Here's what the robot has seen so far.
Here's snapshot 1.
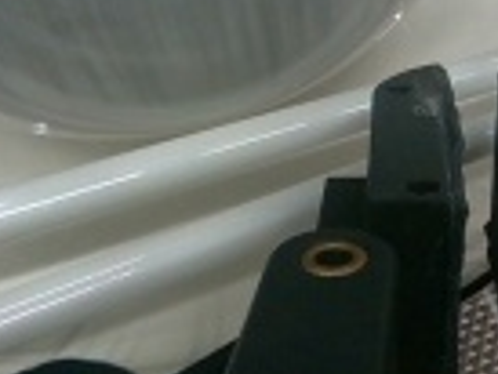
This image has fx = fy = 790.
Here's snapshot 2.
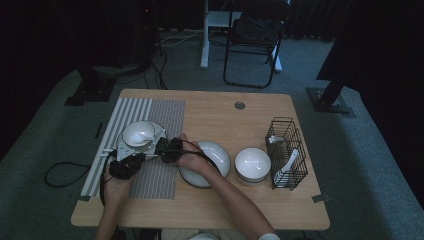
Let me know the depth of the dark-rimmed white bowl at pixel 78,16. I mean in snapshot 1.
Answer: Approximately 0.09 m.
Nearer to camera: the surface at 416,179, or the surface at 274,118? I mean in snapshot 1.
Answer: Going with the surface at 416,179.
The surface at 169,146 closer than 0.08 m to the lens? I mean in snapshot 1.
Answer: No
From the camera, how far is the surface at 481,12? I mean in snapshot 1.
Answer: The camera is 0.15 m from the surface at 481,12.
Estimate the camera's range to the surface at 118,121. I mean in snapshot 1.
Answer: About 0.10 m from the camera.
